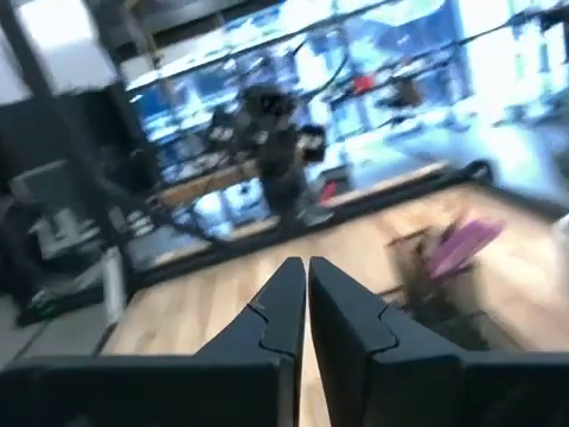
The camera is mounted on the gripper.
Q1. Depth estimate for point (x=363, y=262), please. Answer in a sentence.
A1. From the lens, point (x=363, y=262) is about 2.0 ft away.

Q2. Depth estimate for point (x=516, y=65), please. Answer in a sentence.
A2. From the lens, point (x=516, y=65) is about 12.7 ft away.

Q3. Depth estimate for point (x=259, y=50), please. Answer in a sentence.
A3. From the lens, point (x=259, y=50) is about 11.6 ft away.

